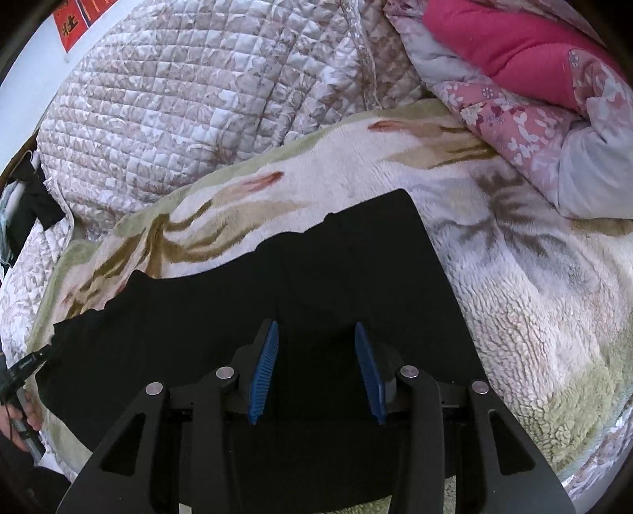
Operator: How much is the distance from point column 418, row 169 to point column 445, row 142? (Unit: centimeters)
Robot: Straight line: 8.8 cm.
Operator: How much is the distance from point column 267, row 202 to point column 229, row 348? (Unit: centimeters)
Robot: Straight line: 16.0 cm.
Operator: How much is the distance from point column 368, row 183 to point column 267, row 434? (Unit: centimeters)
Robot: Straight line: 21.2 cm.
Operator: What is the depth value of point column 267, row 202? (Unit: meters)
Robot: It's about 0.248 m away.
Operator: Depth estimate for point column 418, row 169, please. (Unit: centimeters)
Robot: The camera is 20.1 cm from point column 418, row 169.
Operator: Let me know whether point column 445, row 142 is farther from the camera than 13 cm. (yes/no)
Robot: yes
